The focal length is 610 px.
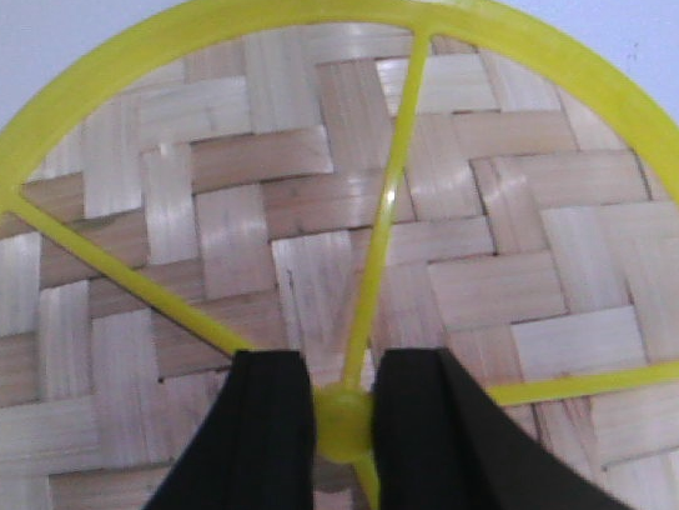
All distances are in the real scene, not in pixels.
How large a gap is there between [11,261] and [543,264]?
0.12m

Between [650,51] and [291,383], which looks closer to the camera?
[291,383]

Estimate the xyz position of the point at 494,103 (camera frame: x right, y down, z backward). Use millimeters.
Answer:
(39, -38, -152)

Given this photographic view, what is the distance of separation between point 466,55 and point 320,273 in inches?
2.67

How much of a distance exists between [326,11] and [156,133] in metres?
0.05

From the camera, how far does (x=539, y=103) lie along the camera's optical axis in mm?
154

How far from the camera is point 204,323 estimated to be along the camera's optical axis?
13.2 cm

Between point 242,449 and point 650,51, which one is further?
point 650,51

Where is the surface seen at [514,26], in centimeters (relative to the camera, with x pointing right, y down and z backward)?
(4.5, -5.8, -15.6)

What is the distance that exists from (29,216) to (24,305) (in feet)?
0.07

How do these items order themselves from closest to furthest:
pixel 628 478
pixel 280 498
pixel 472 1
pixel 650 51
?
1. pixel 280 498
2. pixel 628 478
3. pixel 472 1
4. pixel 650 51

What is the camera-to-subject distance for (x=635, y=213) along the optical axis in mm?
150

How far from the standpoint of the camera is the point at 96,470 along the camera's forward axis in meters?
0.13

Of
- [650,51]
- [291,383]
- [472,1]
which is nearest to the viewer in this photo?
[291,383]

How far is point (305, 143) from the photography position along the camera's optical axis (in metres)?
0.14

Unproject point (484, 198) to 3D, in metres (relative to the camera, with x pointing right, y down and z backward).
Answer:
(0.034, -0.013, -0.144)

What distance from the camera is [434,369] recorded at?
0.11 metres

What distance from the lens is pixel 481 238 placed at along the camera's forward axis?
0.463ft

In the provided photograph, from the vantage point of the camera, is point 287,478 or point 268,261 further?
point 268,261

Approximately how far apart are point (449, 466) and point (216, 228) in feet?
0.24

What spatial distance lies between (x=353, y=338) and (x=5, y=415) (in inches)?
2.91

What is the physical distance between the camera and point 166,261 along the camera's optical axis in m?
0.14

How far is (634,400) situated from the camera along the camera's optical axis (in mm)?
138
